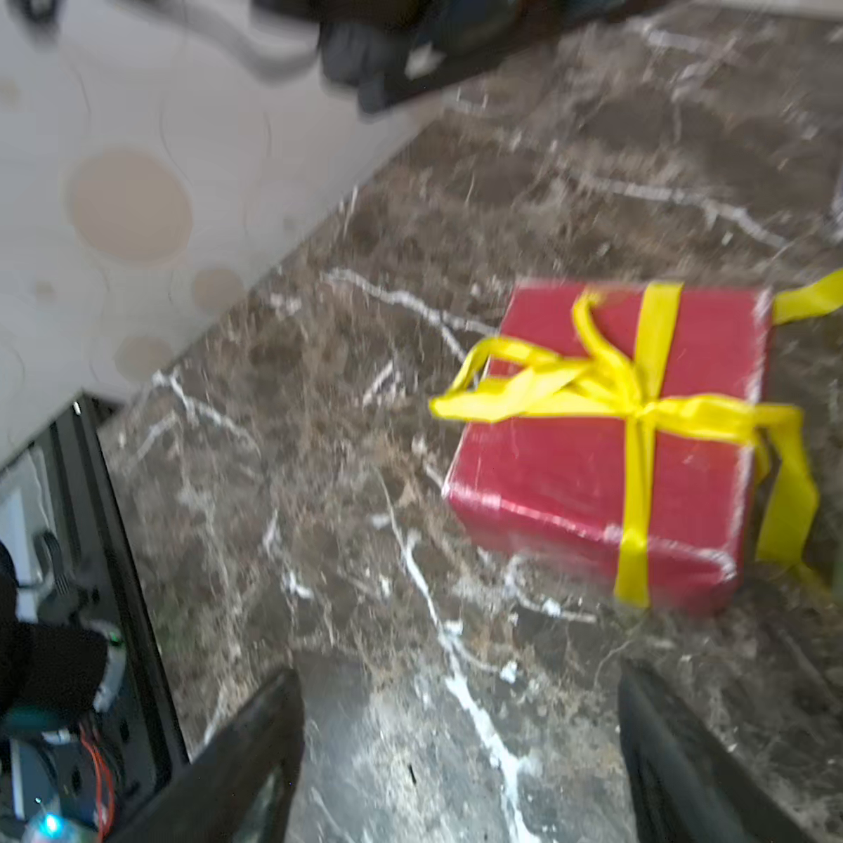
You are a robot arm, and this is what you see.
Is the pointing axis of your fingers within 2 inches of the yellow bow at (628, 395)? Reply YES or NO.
NO
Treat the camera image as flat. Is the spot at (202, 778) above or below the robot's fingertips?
Below.
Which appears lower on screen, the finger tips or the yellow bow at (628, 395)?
The finger tips.
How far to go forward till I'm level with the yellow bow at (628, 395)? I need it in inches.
Approximately 5.4 inches.
